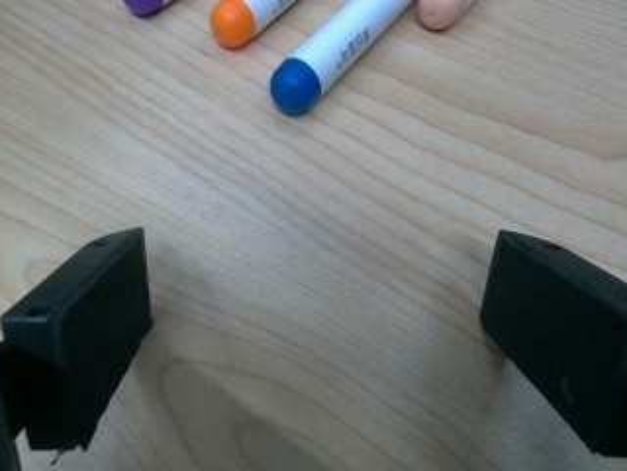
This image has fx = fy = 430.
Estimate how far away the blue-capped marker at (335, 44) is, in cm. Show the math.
Actual size ~ 1.4 cm
Edges: (320, 29), (353, 62)
Apparent size = sqrt((353 - 320)**2 + (62 - 29)**2) = 47 px
Distance = focal length * actual size / apparent size = 430 * 1.4 / 47 = 12.8 cm
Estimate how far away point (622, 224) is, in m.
0.114
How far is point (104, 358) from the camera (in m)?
0.072
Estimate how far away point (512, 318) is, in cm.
8.1
